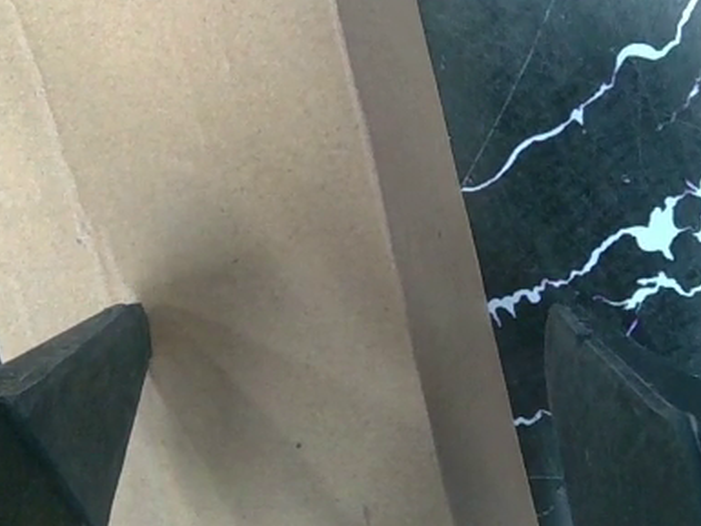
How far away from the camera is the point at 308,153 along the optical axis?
0.434 feet

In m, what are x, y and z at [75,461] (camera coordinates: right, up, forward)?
(-0.039, -0.028, 0.115)

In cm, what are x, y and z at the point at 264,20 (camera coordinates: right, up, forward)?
(-1.4, 4.0, 12.8)

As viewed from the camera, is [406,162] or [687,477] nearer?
[687,477]

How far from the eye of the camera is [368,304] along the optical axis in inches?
5.32

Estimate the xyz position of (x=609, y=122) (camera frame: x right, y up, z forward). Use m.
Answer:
(0.053, 0.029, 0.158)

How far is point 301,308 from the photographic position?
14.0 centimetres

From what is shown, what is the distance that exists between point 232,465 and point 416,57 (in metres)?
0.09

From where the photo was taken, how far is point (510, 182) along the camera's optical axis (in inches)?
6.62

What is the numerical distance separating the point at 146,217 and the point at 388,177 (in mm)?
46

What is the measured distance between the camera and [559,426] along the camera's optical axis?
13.7 centimetres

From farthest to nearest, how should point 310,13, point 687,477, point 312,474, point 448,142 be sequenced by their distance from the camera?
1. point 448,142
2. point 312,474
3. point 310,13
4. point 687,477

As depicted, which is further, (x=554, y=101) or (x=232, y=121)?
(x=554, y=101)

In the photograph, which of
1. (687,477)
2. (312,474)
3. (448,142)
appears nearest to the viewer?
(687,477)

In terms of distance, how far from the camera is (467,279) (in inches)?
6.53

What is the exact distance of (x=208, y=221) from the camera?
0.14 m

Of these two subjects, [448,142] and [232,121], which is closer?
[232,121]

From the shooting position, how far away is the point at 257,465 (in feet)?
0.50

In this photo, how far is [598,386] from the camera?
0.11 metres

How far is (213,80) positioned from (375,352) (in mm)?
54

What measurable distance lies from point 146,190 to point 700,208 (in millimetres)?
108

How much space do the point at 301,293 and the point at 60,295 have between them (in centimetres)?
5.1
